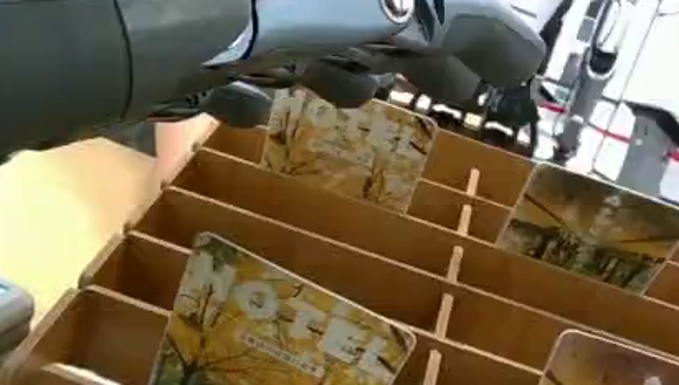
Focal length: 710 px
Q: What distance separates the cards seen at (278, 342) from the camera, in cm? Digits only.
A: 14.7
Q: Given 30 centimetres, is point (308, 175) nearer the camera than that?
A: yes
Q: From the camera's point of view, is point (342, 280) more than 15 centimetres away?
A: yes
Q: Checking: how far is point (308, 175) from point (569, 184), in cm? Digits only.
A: 8.1
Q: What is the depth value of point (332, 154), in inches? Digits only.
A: 8.9
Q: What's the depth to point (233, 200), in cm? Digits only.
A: 22.9
